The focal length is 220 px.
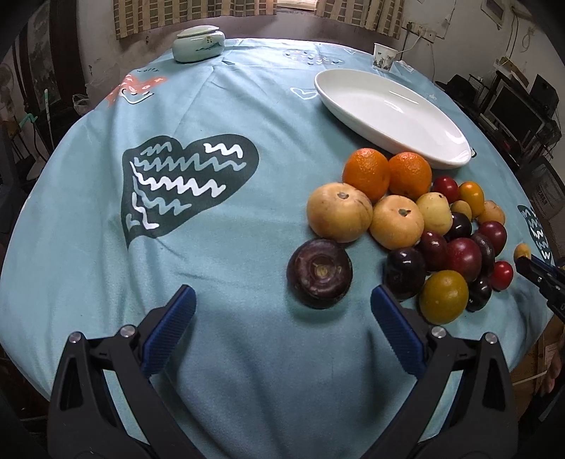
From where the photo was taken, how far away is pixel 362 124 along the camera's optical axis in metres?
0.192

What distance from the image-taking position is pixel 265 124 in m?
0.226

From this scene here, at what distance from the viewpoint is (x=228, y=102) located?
0.830ft

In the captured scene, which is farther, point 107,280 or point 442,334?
point 107,280

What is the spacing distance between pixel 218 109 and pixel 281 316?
0.249m

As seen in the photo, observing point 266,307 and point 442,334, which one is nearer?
point 442,334

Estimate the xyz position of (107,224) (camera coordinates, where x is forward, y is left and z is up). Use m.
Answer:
(0.126, 0.133, 0.000)

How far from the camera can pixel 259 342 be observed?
4.30 inches

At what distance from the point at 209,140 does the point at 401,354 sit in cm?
23.2

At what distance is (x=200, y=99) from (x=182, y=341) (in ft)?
0.977

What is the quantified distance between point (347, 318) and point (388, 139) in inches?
6.62

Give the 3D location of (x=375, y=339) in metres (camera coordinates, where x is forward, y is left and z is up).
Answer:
(0.113, -0.058, -0.072)

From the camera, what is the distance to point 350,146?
0.716 feet

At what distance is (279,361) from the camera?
4.06 inches

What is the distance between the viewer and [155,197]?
16.0 centimetres

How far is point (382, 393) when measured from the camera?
9.0 cm

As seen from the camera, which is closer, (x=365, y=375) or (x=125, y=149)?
(x=365, y=375)

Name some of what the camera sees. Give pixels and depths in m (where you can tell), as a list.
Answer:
- dark purple fruit (320, 273): 0.122 m
- tablecloth (177, 247): 0.138 m
- pale green lidded jar (198, 43)
